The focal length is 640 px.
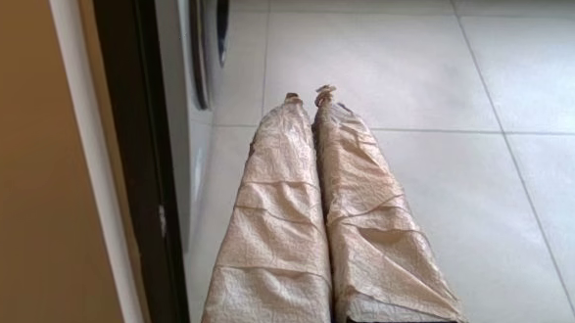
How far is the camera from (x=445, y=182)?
5.064 ft

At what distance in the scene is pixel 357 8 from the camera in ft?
7.010

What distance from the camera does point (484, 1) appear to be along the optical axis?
213.4cm

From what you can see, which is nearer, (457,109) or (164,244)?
(164,244)

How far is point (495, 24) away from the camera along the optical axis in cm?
204.5

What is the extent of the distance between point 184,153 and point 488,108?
1.003 meters

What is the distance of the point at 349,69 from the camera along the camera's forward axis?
1913 mm

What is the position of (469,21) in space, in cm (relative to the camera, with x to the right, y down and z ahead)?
(58.8, -45.6, 207.3)

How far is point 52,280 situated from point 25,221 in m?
0.092

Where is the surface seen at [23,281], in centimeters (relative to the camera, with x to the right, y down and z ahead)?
(-29.0, 13.2, 68.4)

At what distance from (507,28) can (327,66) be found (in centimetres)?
59.7

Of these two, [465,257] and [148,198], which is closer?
[148,198]

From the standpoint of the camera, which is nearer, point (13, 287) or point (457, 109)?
point (13, 287)

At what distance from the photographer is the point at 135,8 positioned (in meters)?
0.563

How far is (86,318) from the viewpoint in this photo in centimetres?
72.7

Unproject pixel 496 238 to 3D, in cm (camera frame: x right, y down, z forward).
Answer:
(45.6, 16.8, 141.0)

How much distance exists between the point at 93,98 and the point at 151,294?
32.8 cm

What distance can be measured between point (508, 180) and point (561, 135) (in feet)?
0.776

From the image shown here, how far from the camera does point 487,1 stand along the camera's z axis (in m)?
2.133

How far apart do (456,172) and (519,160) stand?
16.7cm

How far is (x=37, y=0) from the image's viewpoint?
46.3 cm
